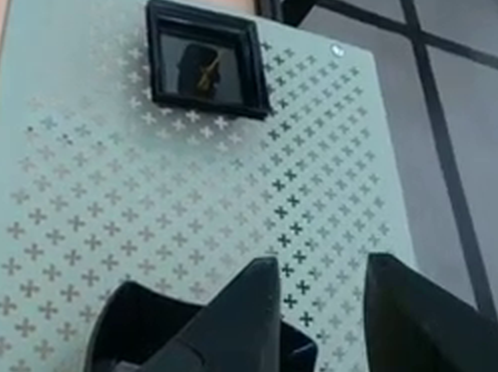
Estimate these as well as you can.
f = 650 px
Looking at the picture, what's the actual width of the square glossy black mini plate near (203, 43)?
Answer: Somewhere near 6.2 centimeters.
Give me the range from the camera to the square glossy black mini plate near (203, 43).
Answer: Around 35.0 centimeters.
